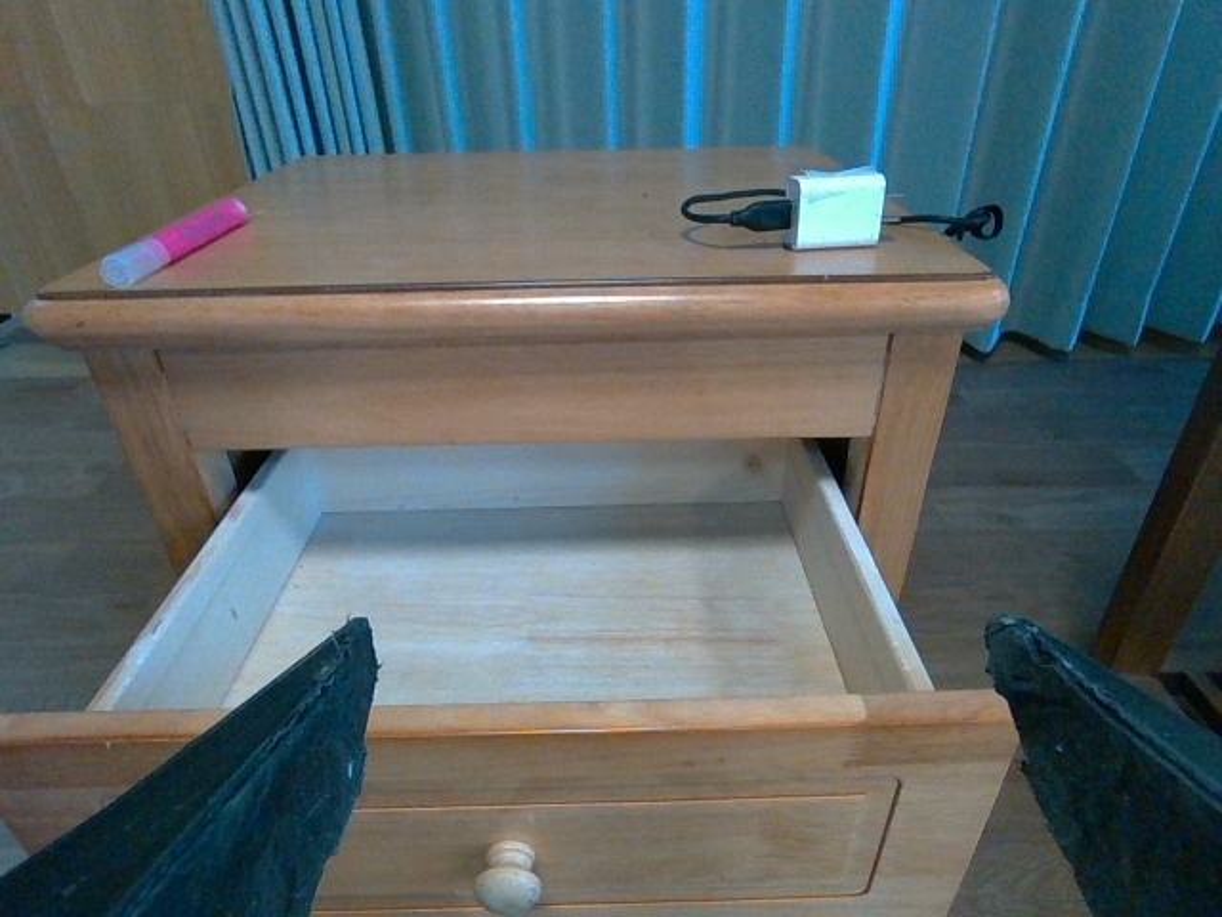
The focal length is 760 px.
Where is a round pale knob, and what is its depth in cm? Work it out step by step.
Position in the image: (506, 887)
Endpoints: (476, 878), (539, 878)
Size in the image = 539 - 476 = 63 px
True size ≈ 2.3 cm
Depth = focal length × true size / size in the image = 760 × 2.3 / 63 = 27.7 cm
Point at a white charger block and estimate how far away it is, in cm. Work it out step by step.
Position in the image: (837, 205)
Endpoints: (833, 172), (837, 246)
Size in the image = √((837 - 833)² + (246 - 172)²) = 74 px
True size ≈ 3.8 cm
Depth = focal length × true size / size in the image = 760 × 3.8 / 74 = 39.0 cm
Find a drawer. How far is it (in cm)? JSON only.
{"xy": [652, 677], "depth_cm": 42.1}
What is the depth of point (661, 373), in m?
0.392
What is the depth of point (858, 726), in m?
0.255
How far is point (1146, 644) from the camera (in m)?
0.758
